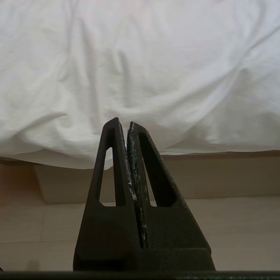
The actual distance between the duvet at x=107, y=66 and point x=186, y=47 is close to 13 centimetres.
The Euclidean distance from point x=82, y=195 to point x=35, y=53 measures 51 centimetres.
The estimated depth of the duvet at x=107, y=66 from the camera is 42 centimetres.
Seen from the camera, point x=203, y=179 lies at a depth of 82 centimetres.
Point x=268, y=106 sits 46 centimetres from the camera.
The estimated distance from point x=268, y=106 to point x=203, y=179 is 40 centimetres.
